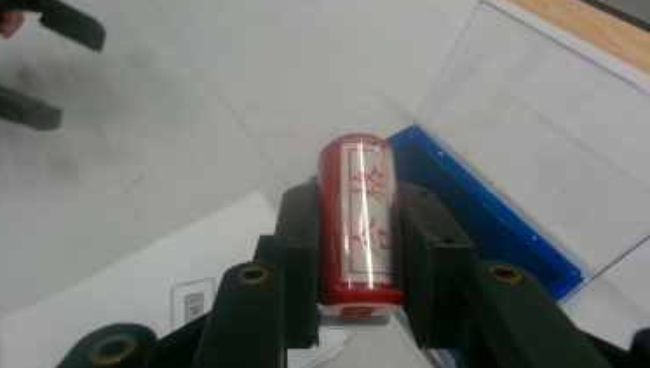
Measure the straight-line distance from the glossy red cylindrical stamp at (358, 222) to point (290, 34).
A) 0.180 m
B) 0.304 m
B) 0.304 m

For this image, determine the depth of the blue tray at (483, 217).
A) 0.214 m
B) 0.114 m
A) 0.214 m

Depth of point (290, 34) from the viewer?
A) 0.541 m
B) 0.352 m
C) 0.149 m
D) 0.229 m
B) 0.352 m

